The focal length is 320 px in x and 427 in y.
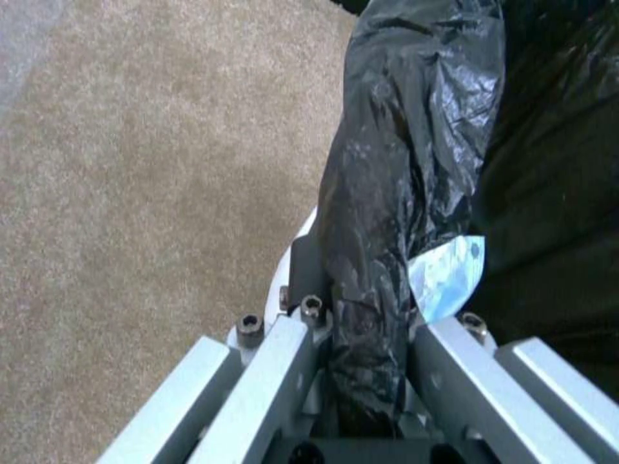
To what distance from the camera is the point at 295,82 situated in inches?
20.33

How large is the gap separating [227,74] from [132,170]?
0.175 metres

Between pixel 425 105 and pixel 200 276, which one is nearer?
pixel 425 105

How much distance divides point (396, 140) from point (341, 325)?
0.044m

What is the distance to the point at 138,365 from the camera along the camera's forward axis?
1.138ft

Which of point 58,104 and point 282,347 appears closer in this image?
point 282,347

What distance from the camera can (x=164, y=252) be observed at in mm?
383

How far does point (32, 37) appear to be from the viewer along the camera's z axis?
1.258 feet

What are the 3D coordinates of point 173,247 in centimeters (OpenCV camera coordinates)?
(-16.8, 1.4, 38.9)

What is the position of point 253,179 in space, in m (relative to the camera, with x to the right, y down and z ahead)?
(-0.080, -0.057, 0.448)

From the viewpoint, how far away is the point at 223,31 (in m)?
0.487

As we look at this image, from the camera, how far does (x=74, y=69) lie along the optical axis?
1.289 feet

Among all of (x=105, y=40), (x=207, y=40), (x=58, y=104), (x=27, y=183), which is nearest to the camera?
(x=27, y=183)

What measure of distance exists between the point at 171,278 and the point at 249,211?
12.0cm

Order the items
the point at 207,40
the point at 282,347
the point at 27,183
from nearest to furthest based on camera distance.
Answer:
the point at 282,347
the point at 27,183
the point at 207,40

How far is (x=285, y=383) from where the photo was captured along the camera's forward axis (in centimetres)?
7.6

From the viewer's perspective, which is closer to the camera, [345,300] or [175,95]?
[345,300]

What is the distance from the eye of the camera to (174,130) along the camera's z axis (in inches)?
16.66

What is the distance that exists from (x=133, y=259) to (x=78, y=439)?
146 mm

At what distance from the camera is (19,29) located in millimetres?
380

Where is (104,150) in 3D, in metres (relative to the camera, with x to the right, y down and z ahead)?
(-0.253, -0.076, 0.385)

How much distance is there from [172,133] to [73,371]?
23.9 cm

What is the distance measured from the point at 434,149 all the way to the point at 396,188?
16 millimetres
